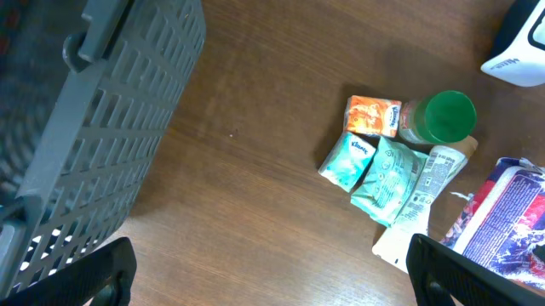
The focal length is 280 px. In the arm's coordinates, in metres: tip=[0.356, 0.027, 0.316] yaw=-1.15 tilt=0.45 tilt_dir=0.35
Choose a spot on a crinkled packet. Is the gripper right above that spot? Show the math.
Crinkled packet: pixel (349, 158)
Going straight down, the gripper lands at: (265, 173)
Error right in the image ≈ 0.118 m
Error up in the image ≈ 0.025 m
Image right, in the arm's axes = (cos(yaw), sin(yaw)) = (cos(-1.15), sin(-1.15)) = (0.408, -0.913)
Image up, in the arm's axes = (-sin(yaw), cos(yaw)) = (0.913, 0.408)
Move = error right × image right + error up × image up = 0.118 × (0.408, -0.913) + 0.025 × (0.913, 0.408) = (0.071, -0.098) m
New position = tip + move = (0.356, 0.027) + (0.071, -0.098) = (0.427, -0.071) m
Length of the move = √(0.071² + (-0.098)²) = 0.121 m
Lined up (within 0.02 m)? 0.121 ≥ 0.02, so no
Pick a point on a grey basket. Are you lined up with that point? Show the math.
Grey basket: pixel (86, 172)
Going straight down, the gripper lands at: (265, 173)
Error right in the image ≈ -0.142 m
Error up in the image ≈ 0.016 m
Image right, in the arm's axes = (cos(yaw), sin(yaw)) = (cos(-1.15), sin(-1.15)) = (0.408, -0.913)
Image up, in the arm's axes = (-sin(yaw), cos(yaw)) = (0.913, 0.408)
Move = error right × image right + error up × image up = -0.142 × (0.408, -0.913) + 0.016 × (0.913, 0.408) = (-0.043, 0.136) m
New position = tip + move = (0.356, 0.027) + (-0.043, 0.136) = (0.313, 0.163) m
Length of the move = √((-0.043)² + 0.136²) = 0.143 m
Lined up (within 0.02 m)? 0.143 ≥ 0.02, so no
